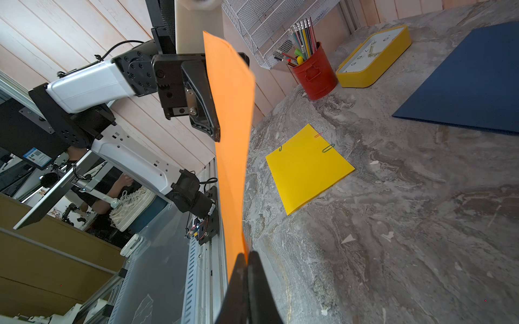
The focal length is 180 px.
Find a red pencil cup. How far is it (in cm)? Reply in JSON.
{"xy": [314, 73], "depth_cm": 50.7}
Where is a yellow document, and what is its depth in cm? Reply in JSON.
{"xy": [307, 165], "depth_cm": 41.2}
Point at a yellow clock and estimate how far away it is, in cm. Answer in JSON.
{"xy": [377, 53], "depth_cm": 42.1}
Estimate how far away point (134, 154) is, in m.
0.420
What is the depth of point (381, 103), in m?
0.377
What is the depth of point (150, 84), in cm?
27.6
